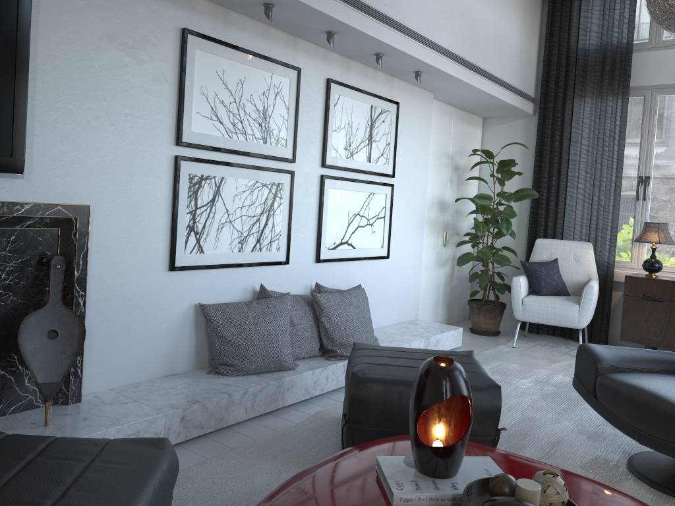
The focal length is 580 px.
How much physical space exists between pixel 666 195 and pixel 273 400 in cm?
357

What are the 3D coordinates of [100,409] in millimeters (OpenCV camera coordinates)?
(-895, 680, 2205)

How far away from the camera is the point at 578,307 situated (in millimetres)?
4189

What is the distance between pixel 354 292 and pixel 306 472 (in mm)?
1934

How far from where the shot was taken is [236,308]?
2824 millimetres

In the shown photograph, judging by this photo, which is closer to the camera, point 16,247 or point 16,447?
point 16,447

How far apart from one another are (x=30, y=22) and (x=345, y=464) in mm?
1742

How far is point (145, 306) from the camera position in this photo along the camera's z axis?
2.56 meters

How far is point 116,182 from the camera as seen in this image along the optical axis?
240 centimetres

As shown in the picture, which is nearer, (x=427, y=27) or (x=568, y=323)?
(x=427, y=27)

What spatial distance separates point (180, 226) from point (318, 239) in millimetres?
1002

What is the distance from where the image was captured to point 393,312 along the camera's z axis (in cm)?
423

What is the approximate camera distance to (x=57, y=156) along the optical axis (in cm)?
220

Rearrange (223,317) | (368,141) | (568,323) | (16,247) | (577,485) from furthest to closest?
(568,323) > (368,141) > (223,317) > (16,247) > (577,485)

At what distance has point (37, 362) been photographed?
6.68ft

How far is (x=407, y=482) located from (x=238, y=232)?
1.80 metres

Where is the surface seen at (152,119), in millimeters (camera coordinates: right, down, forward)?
(-797, -474, 2517)

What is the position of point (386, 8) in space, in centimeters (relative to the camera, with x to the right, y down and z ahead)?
(27, -120, 318)

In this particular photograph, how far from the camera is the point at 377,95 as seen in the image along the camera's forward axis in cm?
382

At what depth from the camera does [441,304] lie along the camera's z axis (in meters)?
5.06

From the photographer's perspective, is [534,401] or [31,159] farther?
[534,401]

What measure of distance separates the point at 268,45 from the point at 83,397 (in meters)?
1.89

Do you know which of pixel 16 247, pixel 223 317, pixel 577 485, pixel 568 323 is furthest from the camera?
pixel 568 323
